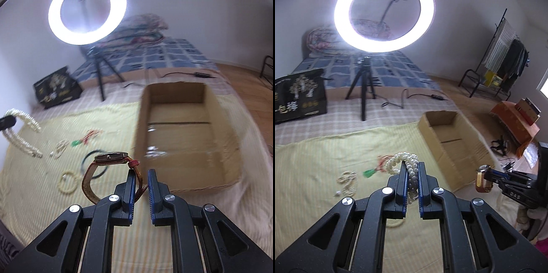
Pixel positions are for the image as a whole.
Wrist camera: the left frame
the open cardboard box at column 178, row 134 depth (from camera) (inches) = 11
the brown-strapped wristwatch at column 110, row 158 z-depth (inches) = 4
the point at column 105, row 54 camera range (inches) = 38
